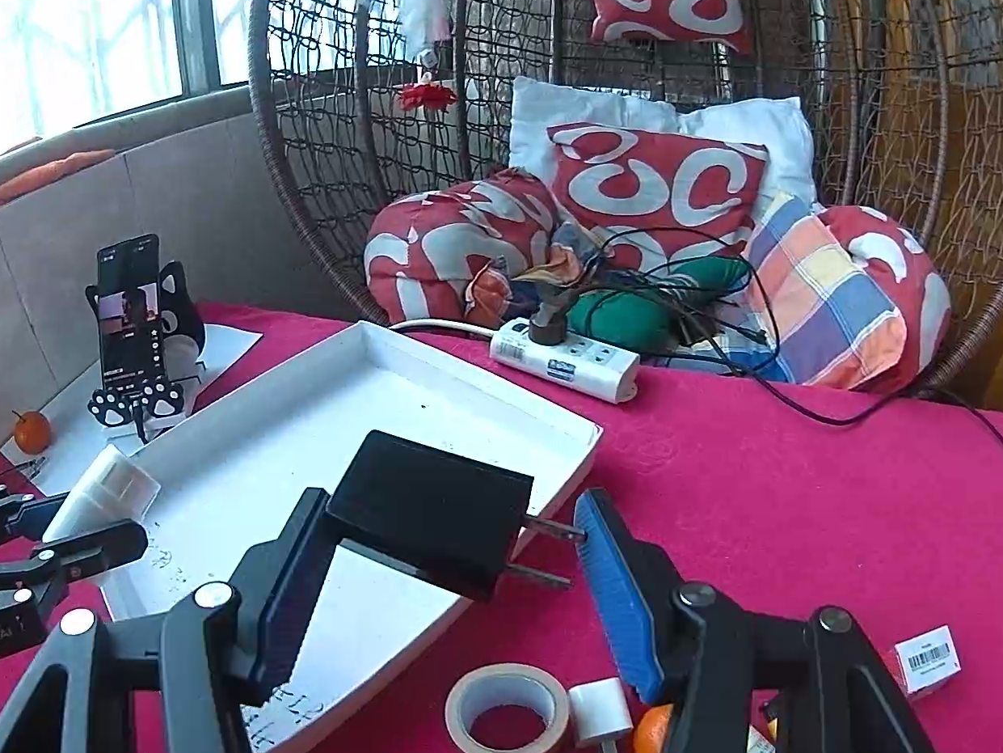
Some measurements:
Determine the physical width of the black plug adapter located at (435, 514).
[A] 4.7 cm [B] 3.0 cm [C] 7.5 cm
[B]
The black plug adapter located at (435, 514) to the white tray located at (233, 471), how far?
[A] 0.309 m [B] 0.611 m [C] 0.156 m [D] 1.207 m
[A]
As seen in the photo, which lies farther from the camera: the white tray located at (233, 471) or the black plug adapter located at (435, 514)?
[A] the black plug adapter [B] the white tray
[B]
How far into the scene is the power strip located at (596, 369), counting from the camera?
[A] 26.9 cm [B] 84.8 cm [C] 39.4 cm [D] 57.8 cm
[C]
